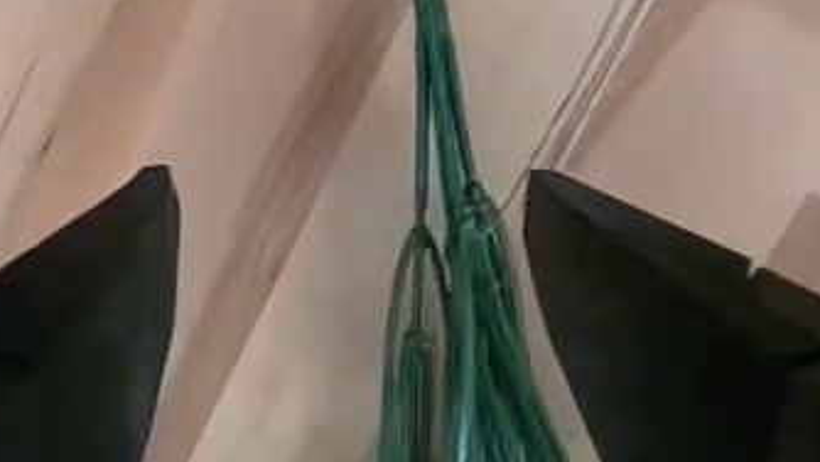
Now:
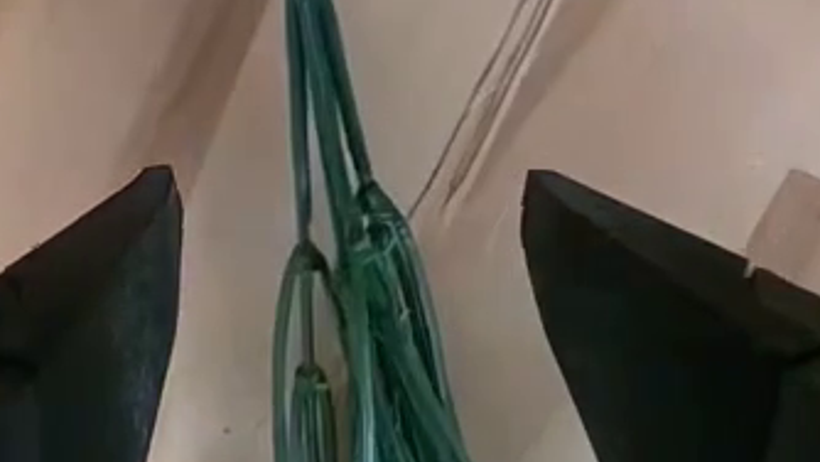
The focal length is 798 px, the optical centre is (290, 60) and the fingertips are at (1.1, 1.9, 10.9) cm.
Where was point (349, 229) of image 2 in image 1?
[458, 215]
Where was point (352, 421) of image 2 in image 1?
[449, 376]
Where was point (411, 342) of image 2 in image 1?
[501, 309]
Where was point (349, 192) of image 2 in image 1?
[459, 187]
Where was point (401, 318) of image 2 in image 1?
[493, 288]
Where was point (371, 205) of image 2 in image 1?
[475, 198]
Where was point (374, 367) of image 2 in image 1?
[473, 327]
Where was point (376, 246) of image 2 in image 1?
[478, 229]
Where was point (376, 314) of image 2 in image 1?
[477, 282]
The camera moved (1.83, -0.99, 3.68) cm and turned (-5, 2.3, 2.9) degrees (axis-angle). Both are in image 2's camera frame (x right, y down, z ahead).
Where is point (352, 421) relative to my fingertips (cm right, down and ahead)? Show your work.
In image 1: (449, 376)
Lens distortion: small
Without the rotation = (449, 376) rotated by (5, -2.3, -2.9) degrees = (425, 289)
Shift in y = 289 - 421 = -132 px
Pixels from centre = 289 - 60 = 229 px
Depth = (focal length * move down - pixels from centre * move ahead) / shift = (798 * (-0.99) - 229 * 3.68) / (-132) = (-790.02 - 842.72) / (-132) = -1632.74 / (-132) = 12.4 cm
Right of the camera = (x - centre x) * depth / focal length = (352 - 290) * 12.4 / 798 = 1.0 cm
Down from the camera = (y - centre y) * depth / focal length = (421 - 60) * 12.4 / 798 = 5.6 cm
Offset = (right, down, depth) - fingertips = (1.0, 5.6, 12.4) - (1.1, 1.9, 10.9) = (-0.1, 3.7, 1.5) cm
Between the fingers? no
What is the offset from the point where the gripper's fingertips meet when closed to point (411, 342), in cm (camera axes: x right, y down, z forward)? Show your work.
In image 1: (501, 309)
Lens distortion: small
Without the rotation = (501, 309) rotated by (5, -2.3, -2.9) degrees = (473, 223)
Shift in y = 223 - 342 = -119 px
Pixels from centre = 223 - 60 = 163 px
Depth = (focal length * move down - pixels from centre * move ahead) / shift = (798 * (-0.99) - 163 * 3.68) / (-119) = (-790.02 - 599.84) / (-119) = -1389.86 / (-119) = 11.7 cm
Right of the camera = (x - centre x) * depth / focal length = (411 - 290) * 11.7 / 798 = 1.8 cm
Down from the camera = (y - centre y) * depth / focal length = (342 - 60) * 11.7 / 798 = 4.1 cm
Offset = (right, down, depth) - fingertips = (1.8, 4.1, 11.7) - (1.1, 1.9, 10.9) = (0.7, 2.2, 0.8) cm
Between the fingers? no
